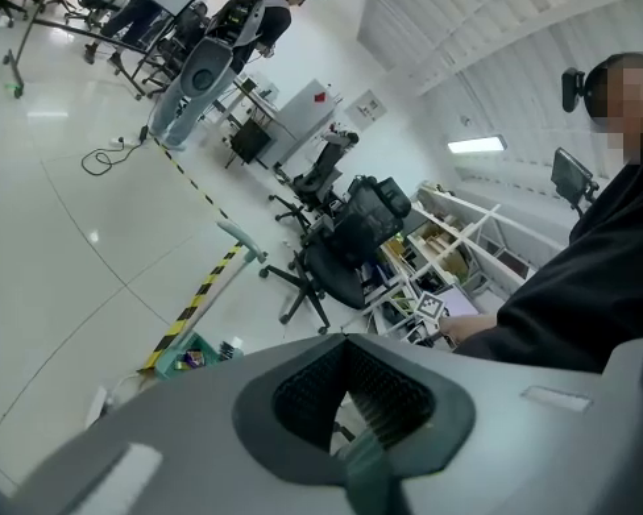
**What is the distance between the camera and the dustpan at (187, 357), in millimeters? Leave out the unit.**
690

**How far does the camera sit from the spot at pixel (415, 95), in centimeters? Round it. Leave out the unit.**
271

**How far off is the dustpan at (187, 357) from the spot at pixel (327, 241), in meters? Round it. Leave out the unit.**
1.22

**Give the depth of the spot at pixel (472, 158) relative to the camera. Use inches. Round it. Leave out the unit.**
110

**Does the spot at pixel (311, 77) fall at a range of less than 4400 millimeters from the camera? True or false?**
True

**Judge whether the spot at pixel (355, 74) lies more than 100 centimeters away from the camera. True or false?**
True

